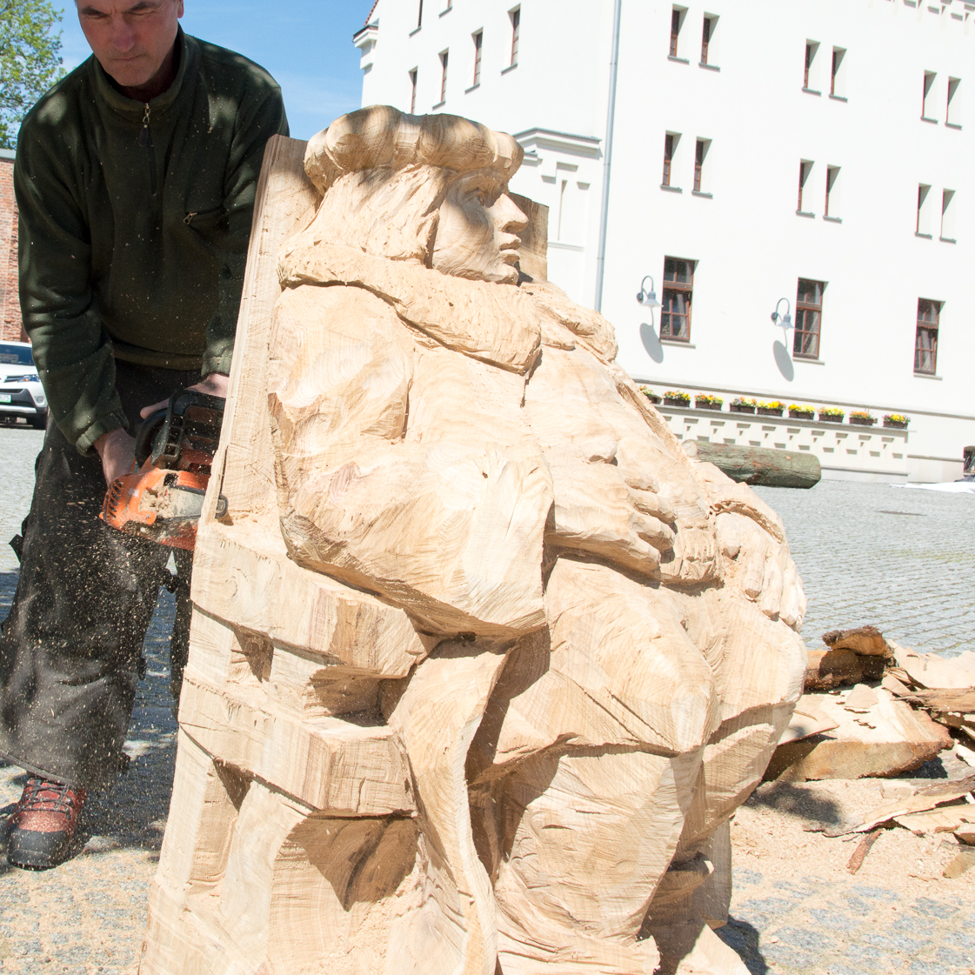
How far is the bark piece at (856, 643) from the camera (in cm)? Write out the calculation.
Endpoints: (822, 638), (888, 644)
Real size ~ 23.0 cm
Size in the image = sqrt((888 - 822)**2 + (644 - 638)**2) = 66 px
Focal length ~ 1200 px
Distance = focal length * real size / size in the image = 1200 * 23.0 / 66 = 418.2 cm
